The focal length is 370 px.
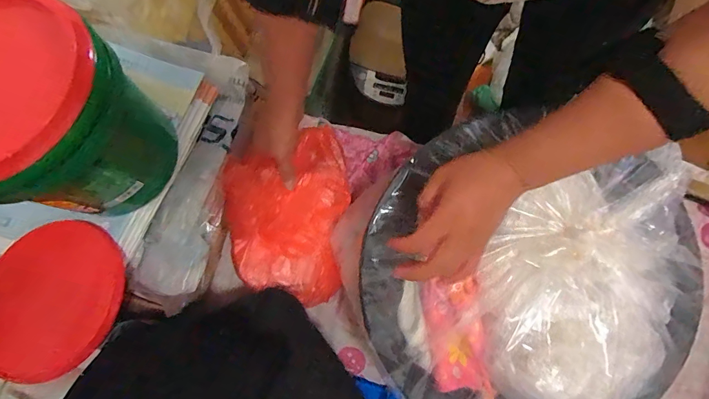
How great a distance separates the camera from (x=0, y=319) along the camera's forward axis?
455 millimetres

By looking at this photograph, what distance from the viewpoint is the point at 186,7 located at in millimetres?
583

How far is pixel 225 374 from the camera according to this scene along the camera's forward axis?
1.539 ft

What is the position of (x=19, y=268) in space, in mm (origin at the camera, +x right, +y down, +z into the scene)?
(-419, 87, 466)

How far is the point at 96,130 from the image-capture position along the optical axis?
340mm

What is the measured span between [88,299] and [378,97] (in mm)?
758

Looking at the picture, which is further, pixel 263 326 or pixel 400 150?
pixel 400 150

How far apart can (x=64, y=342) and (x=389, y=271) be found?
1.528 ft

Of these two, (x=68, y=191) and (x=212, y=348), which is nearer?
(x=68, y=191)

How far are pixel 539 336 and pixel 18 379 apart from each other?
0.629 meters

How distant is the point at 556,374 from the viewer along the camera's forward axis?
381mm

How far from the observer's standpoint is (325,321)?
1.962 feet

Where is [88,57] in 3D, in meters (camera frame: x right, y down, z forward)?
(-0.227, -0.121, 0.318)

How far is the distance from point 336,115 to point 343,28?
1.986 feet

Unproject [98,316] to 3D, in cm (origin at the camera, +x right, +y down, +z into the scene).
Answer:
(-38.2, 17.4, 55.5)

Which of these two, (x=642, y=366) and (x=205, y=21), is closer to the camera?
(x=642, y=366)

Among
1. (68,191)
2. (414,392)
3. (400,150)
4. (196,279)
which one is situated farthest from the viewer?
(400,150)

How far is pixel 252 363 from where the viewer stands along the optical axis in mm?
481

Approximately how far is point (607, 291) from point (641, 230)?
0.247 feet

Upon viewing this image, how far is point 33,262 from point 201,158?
246 millimetres

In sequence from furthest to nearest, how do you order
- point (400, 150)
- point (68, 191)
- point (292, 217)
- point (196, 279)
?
point (400, 150), point (292, 217), point (196, 279), point (68, 191)

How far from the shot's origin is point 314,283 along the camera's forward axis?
0.544m

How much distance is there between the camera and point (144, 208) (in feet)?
1.574
